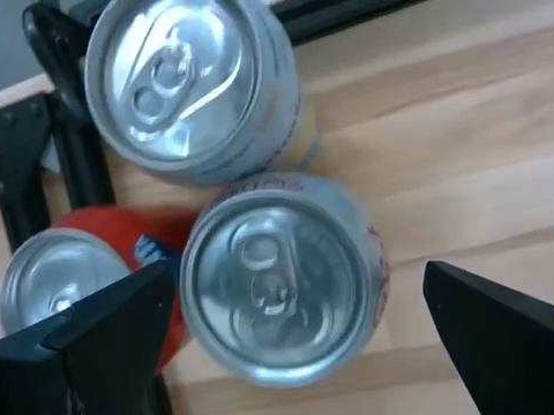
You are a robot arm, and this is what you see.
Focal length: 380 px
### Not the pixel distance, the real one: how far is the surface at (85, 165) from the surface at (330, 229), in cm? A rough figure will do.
19 centimetres

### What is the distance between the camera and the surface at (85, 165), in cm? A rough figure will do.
23 centimetres

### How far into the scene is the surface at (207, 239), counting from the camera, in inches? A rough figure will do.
4 inches

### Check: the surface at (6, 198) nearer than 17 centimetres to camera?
no

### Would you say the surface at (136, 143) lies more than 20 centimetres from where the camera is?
no

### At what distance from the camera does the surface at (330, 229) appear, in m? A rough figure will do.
0.10 metres

